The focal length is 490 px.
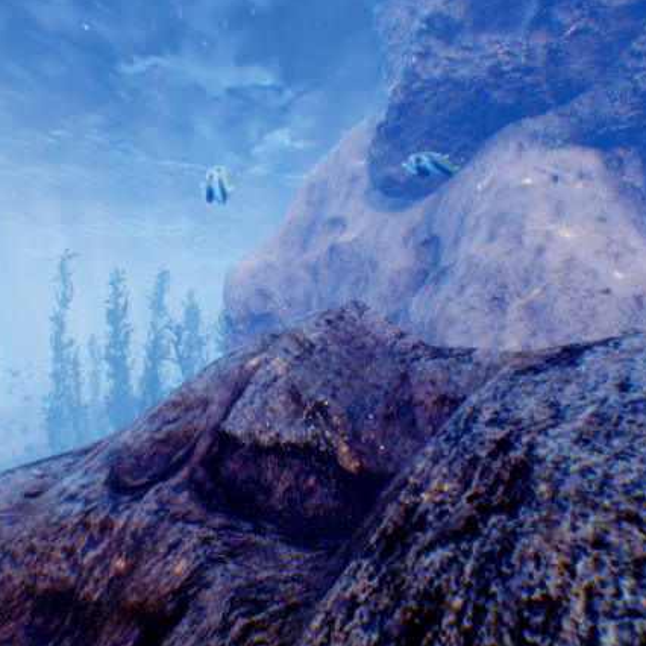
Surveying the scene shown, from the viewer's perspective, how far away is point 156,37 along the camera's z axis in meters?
11.2

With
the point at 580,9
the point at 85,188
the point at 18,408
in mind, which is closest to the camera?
the point at 580,9

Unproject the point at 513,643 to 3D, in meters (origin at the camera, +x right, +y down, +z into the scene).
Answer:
(0.37, 0.63, 1.02)

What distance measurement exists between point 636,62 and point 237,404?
25.9ft

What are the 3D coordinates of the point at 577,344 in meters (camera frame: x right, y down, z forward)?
(1.20, 0.10, 2.45)

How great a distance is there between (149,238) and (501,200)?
30670 mm

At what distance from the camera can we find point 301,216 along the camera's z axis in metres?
12.6

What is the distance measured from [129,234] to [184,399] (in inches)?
1258

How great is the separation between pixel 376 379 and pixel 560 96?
6.97 meters

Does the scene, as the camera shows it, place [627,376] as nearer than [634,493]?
No

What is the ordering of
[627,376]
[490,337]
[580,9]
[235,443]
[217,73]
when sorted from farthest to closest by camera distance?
[217,73], [580,9], [490,337], [235,443], [627,376]

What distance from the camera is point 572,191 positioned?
735cm

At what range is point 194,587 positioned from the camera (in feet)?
5.87

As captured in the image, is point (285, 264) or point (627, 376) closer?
point (627, 376)

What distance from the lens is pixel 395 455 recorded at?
2.78 metres

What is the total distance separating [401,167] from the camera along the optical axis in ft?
32.1

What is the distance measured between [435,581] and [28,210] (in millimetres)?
29406

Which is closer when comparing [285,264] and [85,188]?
[285,264]

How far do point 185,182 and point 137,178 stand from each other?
7.28ft

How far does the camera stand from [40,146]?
1685 cm

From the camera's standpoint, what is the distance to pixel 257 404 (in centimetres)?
294

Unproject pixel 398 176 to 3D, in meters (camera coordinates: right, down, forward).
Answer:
(1.46, -2.96, 9.86)

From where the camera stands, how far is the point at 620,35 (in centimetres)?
737
